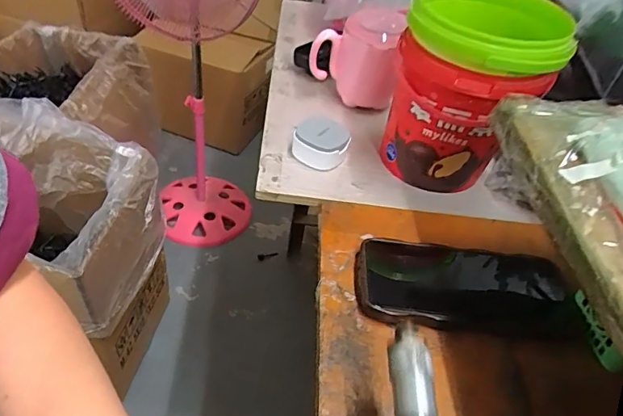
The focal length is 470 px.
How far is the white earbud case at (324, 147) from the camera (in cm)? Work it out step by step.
Endpoints: (291, 144), (350, 144)
Physical size ≈ 6.2 cm
Size in pixels = 350 - 291 = 59 px
Distance = focal length · physical size / size in pixels = 470 · 6.2 / 59 = 49.4 cm
